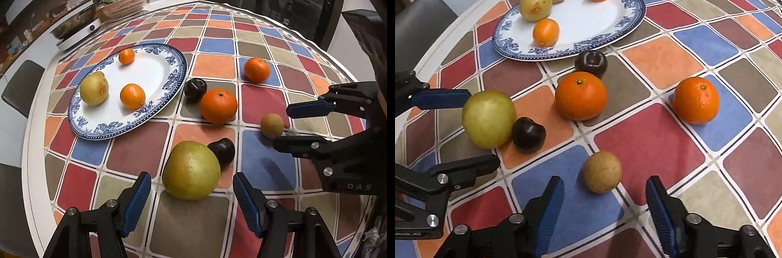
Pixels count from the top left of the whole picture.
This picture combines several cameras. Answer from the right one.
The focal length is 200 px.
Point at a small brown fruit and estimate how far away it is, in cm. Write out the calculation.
Location: (602, 172)
Endpoints: (595, 152), (608, 191)
Size in pixels = sqrt((608 - 595)**2 + (191 - 152)**2) = 41 px
Actual size ~ 2.7 cm
Depth = focal length * actual size / size in pixels = 200 * 2.7 / 41 = 13.2 cm
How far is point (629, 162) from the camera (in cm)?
14.8
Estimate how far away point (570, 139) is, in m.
0.16
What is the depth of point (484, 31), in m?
0.27
